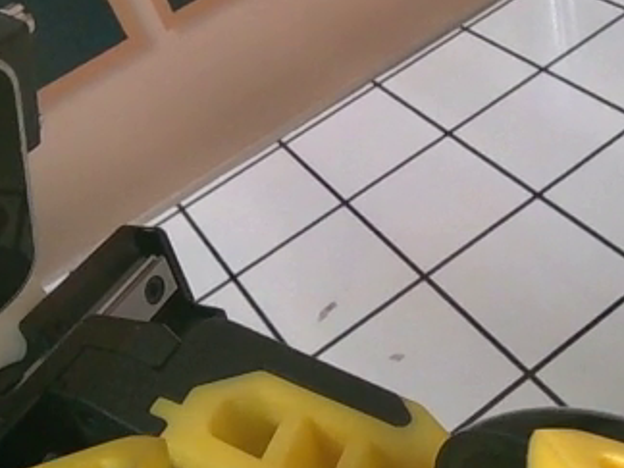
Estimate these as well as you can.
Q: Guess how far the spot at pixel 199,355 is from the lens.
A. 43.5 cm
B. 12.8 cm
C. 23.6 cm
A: B.
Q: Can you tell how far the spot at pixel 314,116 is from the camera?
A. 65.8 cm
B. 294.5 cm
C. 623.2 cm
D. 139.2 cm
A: A.
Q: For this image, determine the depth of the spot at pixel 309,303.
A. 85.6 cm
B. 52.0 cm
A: B.
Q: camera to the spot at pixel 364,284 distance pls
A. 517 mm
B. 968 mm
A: A.
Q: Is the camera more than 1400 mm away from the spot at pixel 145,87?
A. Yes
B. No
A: B.
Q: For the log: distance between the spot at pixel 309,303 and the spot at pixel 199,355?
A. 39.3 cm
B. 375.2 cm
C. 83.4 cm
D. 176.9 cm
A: A.
